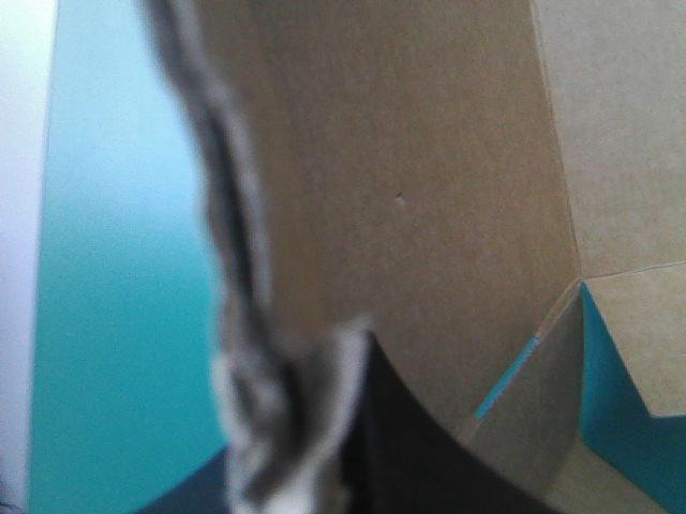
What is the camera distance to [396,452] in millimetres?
72

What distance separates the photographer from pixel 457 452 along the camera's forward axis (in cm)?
7.2

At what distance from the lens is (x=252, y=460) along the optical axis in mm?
69

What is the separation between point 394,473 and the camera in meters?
0.066

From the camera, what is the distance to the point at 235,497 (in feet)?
0.198

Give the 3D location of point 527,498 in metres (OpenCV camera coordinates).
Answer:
(0.022, 0.031, 0.061)

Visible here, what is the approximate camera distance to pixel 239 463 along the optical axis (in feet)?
0.226

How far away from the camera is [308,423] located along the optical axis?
0.080 meters

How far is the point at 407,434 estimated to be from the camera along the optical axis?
77 mm

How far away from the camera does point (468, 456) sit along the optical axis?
0.071 metres

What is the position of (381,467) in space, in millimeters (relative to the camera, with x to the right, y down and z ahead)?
(5, 30, 68)
